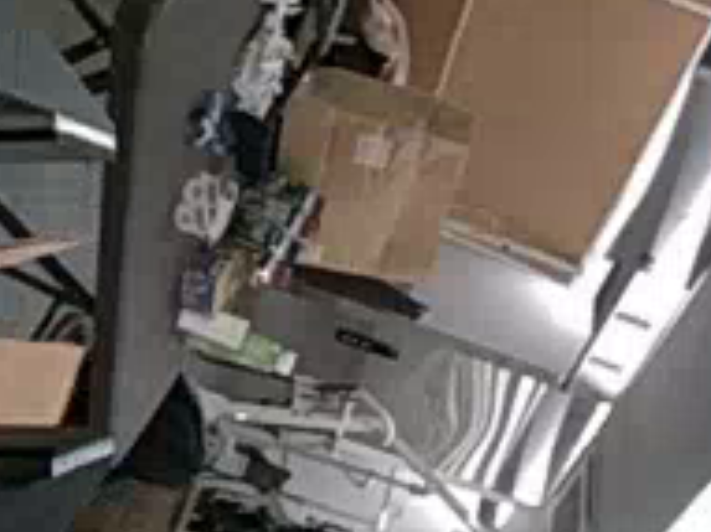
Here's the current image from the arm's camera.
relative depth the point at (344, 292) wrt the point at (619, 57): 1.59 meters.
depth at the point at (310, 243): 1.47 meters.
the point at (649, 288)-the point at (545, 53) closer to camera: The point at (545, 53).
